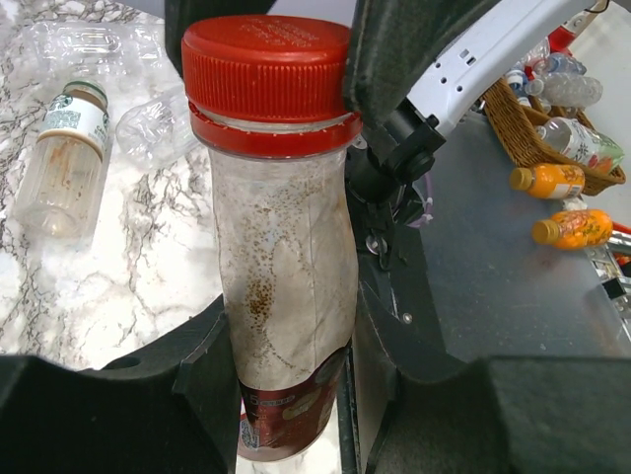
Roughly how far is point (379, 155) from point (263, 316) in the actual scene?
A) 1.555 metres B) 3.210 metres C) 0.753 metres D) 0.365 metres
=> D
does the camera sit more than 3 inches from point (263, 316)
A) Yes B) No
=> A
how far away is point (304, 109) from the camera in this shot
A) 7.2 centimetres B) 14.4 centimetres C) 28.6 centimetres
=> A
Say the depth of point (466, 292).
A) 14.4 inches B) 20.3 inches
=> B
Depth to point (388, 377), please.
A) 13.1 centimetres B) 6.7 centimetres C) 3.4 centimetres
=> B
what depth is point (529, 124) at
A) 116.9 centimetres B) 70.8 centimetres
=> B
